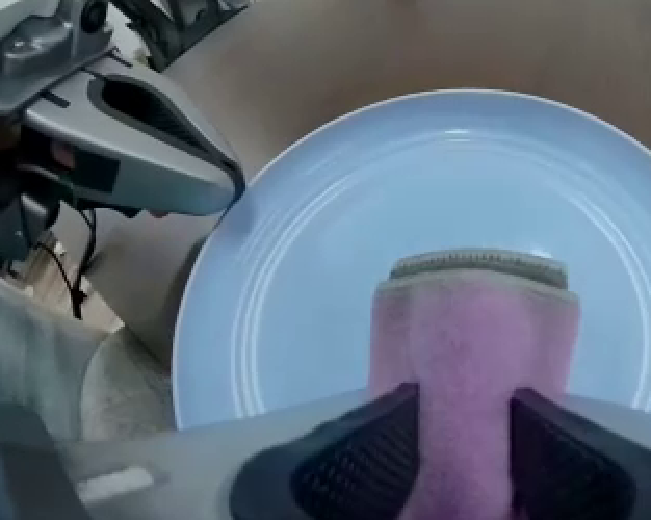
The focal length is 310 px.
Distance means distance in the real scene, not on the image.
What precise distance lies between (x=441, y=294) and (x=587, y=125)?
132 mm

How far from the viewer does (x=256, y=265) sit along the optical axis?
0.624ft

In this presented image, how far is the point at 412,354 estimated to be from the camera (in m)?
0.107

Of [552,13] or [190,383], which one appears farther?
[552,13]

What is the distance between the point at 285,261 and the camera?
18.7 cm

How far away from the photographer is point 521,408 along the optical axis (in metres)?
0.078

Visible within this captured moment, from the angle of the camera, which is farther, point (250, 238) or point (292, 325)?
point (250, 238)

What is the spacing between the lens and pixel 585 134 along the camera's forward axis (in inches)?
4.84

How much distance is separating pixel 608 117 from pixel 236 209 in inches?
10.16

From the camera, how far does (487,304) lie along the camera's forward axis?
94 millimetres

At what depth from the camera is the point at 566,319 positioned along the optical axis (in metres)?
0.088

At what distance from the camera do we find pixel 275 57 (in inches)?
14.60

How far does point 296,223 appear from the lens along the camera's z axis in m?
0.195

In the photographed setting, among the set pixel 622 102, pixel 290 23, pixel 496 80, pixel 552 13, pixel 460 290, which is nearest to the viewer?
pixel 460 290

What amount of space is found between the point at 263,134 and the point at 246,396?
21.3 cm

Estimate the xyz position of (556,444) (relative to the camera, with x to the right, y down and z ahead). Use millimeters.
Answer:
(51, 48, 57)

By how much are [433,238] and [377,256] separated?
0.103 ft

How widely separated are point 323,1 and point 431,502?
623 millimetres

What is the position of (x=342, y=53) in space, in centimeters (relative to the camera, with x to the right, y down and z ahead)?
(0.3, -22.3, 31.5)

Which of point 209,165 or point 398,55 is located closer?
point 209,165

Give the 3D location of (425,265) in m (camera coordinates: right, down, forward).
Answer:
(0.036, 0.002, 0.114)

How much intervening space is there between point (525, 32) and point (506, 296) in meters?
0.311

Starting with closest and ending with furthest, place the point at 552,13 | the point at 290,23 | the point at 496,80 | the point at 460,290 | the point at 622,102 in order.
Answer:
1. the point at 460,290
2. the point at 622,102
3. the point at 496,80
4. the point at 552,13
5. the point at 290,23
